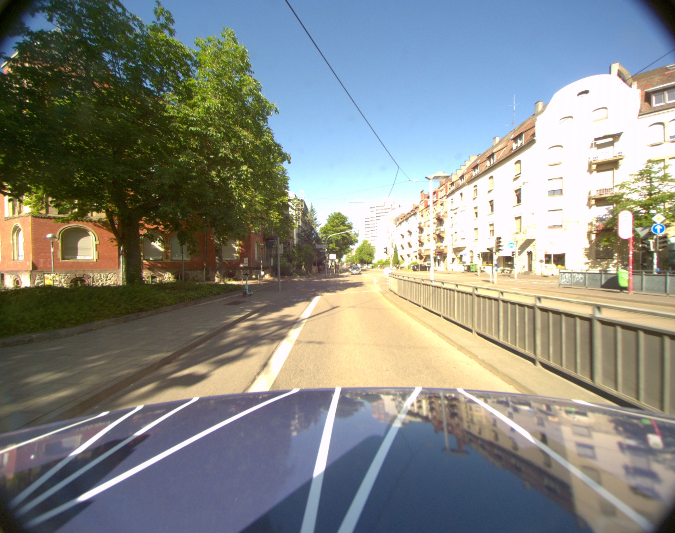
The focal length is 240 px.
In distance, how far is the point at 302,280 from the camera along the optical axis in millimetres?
25931

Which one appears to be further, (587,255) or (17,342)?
(587,255)

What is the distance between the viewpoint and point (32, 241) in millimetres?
16418

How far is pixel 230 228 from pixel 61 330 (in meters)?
5.54

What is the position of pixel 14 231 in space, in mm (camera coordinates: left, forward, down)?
(23925, 17462, -2756)

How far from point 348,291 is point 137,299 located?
33.4 ft

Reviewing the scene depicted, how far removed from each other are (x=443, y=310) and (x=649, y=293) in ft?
33.4

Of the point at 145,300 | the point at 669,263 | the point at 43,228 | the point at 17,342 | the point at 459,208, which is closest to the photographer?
the point at 17,342

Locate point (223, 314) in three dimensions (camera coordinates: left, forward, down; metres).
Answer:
(3.93, 8.08, 1.54)

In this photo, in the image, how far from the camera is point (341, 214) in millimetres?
47939

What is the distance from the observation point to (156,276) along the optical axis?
21501mm

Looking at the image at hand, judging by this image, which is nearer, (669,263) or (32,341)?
(32,341)

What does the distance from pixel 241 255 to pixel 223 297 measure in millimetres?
15104

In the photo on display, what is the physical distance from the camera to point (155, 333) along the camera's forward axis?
571 cm

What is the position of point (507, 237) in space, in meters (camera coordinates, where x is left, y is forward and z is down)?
(-22.16, 31.20, -4.17)

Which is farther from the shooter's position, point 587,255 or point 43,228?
point 587,255

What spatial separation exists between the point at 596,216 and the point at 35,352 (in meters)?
38.1

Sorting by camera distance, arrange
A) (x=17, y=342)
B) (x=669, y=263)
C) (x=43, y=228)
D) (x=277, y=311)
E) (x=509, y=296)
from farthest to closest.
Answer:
(x=669, y=263) → (x=43, y=228) → (x=509, y=296) → (x=277, y=311) → (x=17, y=342)

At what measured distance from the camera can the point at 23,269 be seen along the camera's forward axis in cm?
1708

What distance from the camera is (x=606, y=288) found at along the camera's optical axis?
35.5 feet

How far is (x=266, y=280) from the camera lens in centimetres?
2424

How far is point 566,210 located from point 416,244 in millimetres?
41920

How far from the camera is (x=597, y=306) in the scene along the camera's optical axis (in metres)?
8.49
